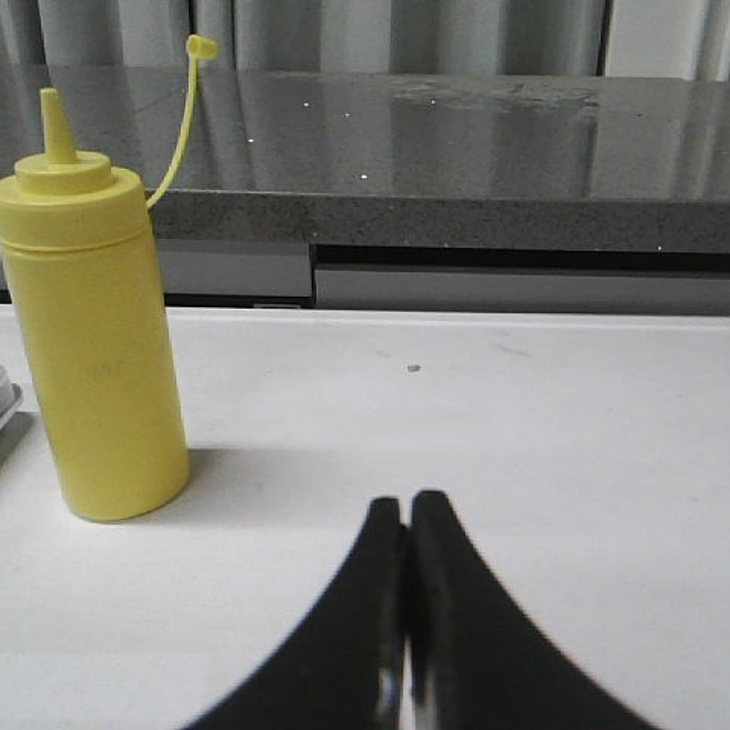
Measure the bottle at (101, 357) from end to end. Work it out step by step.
Actual size: about 19.9 cm
Endpoints: (43, 90), (135, 514)
Size in the image = sqrt((135 - 43)^2 + (514 - 90)^2) = 434 px
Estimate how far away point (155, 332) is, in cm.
34.8
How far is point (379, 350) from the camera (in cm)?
54.0
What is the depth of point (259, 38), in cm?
108.5
